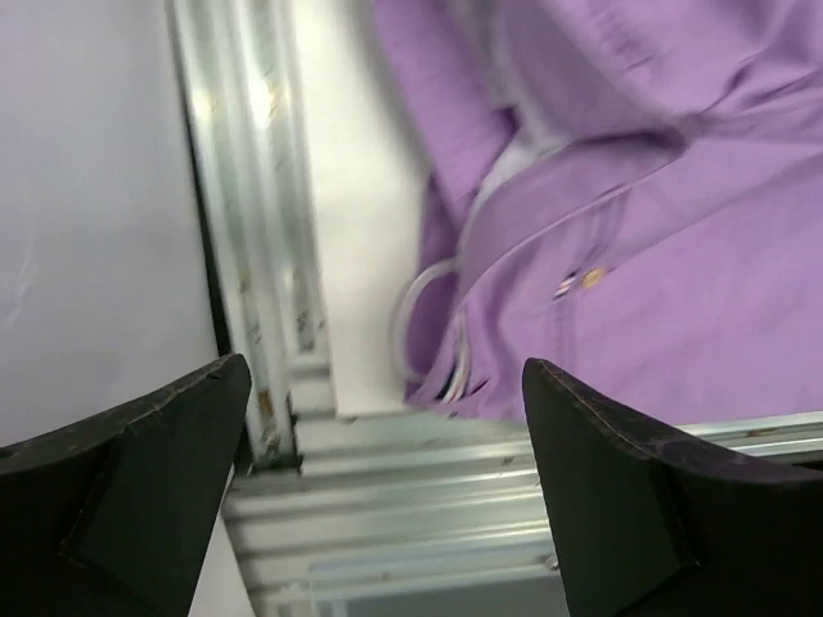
**fingertips to the fabric at <707, 266>, forward component along the gripper's axis only?**
5.1 in.

**Is the fabric at <707, 266> positioned to the left or right of the gripper in this frame?**
Right.

